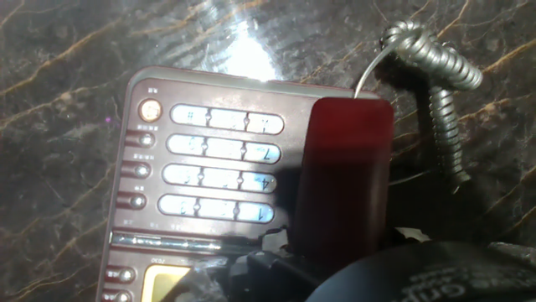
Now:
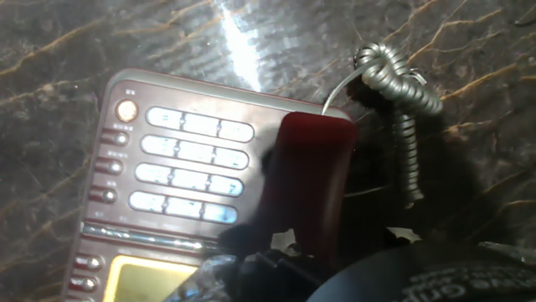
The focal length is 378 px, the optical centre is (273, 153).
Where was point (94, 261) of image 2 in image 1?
[126, 273]
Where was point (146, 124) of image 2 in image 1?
[172, 123]
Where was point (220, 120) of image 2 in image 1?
[248, 113]
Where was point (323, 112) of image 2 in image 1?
[356, 95]
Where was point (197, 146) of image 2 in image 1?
[225, 142]
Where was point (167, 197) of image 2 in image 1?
[198, 199]
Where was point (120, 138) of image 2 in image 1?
[145, 140]
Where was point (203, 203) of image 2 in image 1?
[237, 202]
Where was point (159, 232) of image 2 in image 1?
[193, 237]
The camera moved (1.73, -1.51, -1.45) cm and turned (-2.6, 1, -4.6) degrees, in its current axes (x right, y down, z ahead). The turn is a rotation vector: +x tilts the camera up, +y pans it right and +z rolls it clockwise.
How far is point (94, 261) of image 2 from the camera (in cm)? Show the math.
Same point in image 1: (126, 273)
Lens distortion: small
With the camera's turn undone = (126, 273) rotated by (2.6, -1, 4.6) degrees = (112, 243)
Disparity in x = 112 - 94 = 18 px
Pixels from centre = 112 - 273 = -161 px
Depth = (focal length × move right - pixels from centre × move ahead) / disparity = (378 × 1.73 - (-161) × (-1.45)) / 18 = (653.94 - 233.45) / 18 = 420.49 / 18 = 23.4 cm
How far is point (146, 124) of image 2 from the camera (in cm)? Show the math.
Same point in image 1: (172, 123)
Lens distortion: small
With the camera's turn undone = (172, 123) rotated by (2.6, -1, 4.6) degrees = (168, 97)
Disparity in y = 97 - 124 = -27 px
Pixels from centre = 97 - 153 = -56 px
Depth = (focal length × move down - pixels from centre × move ahead) / disparity = (378 × (-1.51) - (-56) × (-1.45)) / (-27) = (-570.78 - 81.2) / (-27) = -651.98 / (-27) = 24.1 cm
